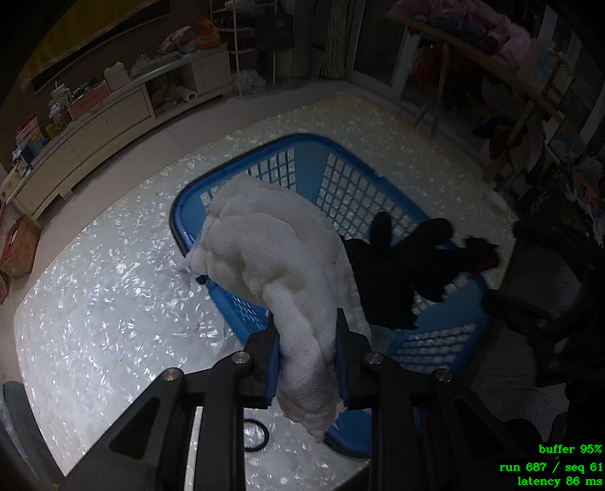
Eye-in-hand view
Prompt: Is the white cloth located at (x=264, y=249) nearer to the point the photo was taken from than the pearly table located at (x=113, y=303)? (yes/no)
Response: Yes.

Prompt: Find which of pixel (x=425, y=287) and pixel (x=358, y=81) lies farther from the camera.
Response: pixel (x=358, y=81)

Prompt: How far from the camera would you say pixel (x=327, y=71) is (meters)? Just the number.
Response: 1.50

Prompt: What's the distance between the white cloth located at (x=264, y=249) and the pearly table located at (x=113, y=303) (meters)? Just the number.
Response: 0.32

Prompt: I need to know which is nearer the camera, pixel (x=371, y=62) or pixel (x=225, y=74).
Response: pixel (x=225, y=74)

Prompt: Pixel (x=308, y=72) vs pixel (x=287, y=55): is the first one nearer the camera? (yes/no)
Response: No.

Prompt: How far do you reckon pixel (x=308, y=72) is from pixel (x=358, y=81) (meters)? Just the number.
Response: 0.45

